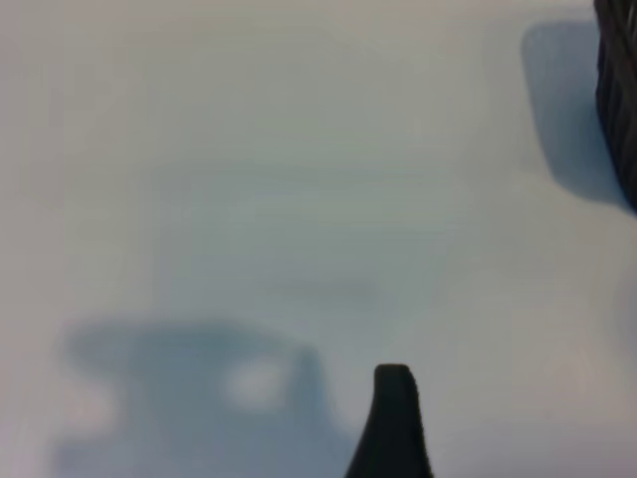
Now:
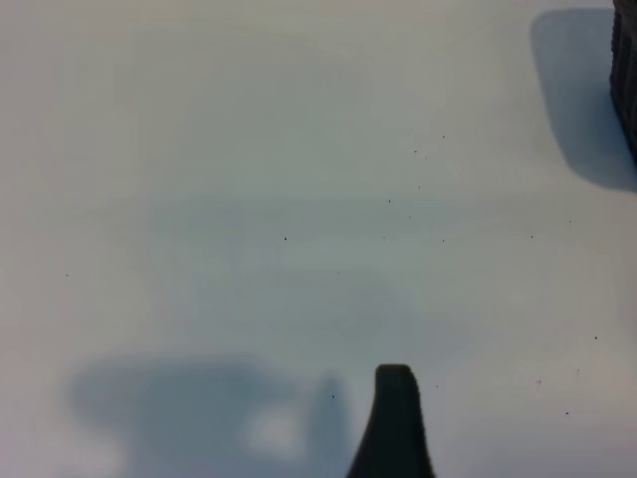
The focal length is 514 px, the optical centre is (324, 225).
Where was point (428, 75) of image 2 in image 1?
[424, 91]
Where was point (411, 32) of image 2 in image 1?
[408, 48]
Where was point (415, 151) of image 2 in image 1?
[411, 168]
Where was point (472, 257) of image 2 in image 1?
[463, 269]
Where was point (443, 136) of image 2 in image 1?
[437, 153]
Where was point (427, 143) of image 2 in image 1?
[422, 160]
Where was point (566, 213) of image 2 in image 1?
[550, 226]
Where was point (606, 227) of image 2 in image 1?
[586, 239]
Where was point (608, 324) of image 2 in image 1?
[585, 330]
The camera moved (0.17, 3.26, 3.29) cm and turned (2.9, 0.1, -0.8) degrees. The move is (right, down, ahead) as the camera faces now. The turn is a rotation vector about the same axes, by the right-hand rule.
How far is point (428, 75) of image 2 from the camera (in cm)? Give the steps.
In image 1: (424, 91)
Lens distortion: small
Without the rotation = (424, 91) rotated by (-2.9, -0.1, 0.8) degrees = (424, 120)
Disparity in y = 120 - 75 = 45 px
Pixels from centre = 120 - 225 = -105 px
Depth = (focal length * move down - pixels from centre * move ahead) / disparity = (514 * 3.26 - (-105) * 3.29) / 45 = (1675.64 - (-345.45)) / 45 = 2021.09 / 45 = 44.9 cm
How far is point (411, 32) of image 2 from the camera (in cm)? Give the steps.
In image 1: (408, 48)
Lens distortion: small
Without the rotation = (408, 48) rotated by (-2.9, -0.1, 0.8) degrees = (408, 78)
Disparity in y = 78 - 32 = 46 px
Pixels from centre = 78 - 225 = -147 px
Depth = (focal length * move down - pixels from centre * move ahead) / disparity = (514 * 3.26 - (-147) * 3.29) / 46 = (1675.64 - (-483.63)) / 46 = 2159.27 / 46 = 46.9 cm
